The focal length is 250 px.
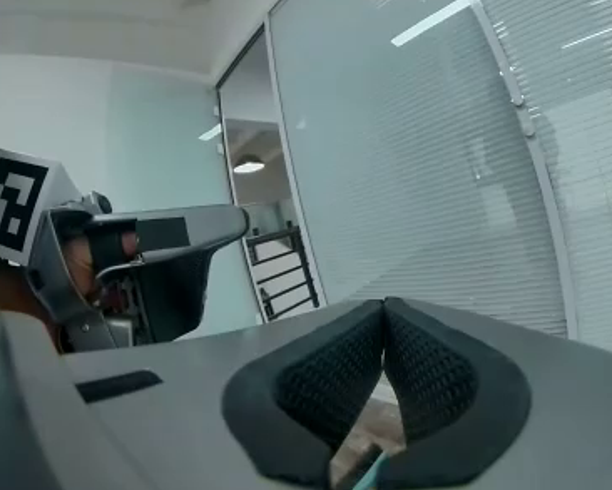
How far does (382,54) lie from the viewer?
79.2 cm

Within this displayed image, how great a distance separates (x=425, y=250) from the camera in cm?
90.7

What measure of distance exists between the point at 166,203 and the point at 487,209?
7.083ft

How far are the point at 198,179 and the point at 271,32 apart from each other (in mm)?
1300

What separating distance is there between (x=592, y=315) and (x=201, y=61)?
3.285 m

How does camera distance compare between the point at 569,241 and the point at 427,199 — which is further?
the point at 427,199

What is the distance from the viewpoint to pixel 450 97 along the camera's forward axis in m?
0.645

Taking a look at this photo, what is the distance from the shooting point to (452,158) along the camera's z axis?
0.714 metres

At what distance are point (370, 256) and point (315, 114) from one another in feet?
2.462

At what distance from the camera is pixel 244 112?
6.297 feet

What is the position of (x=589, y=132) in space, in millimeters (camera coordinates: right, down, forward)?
(752, -259, 353)

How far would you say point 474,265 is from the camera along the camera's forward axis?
2.537 feet

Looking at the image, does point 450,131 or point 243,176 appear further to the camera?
point 243,176

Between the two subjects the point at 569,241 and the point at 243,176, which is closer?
the point at 569,241

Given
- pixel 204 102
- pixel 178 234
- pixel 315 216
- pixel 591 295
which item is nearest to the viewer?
pixel 178 234

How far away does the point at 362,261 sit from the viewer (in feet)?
3.868

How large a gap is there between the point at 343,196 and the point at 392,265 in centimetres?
38.4

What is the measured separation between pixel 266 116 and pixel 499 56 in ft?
5.134

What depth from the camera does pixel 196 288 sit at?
0.206m

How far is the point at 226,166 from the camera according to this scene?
223.1 centimetres

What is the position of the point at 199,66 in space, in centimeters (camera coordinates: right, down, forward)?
(-116.2, -163.4, 212.3)

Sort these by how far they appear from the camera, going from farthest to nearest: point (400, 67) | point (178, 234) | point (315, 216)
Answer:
point (315, 216)
point (400, 67)
point (178, 234)

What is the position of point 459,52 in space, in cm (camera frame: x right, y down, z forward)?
(47.8, -62.8, 56.3)
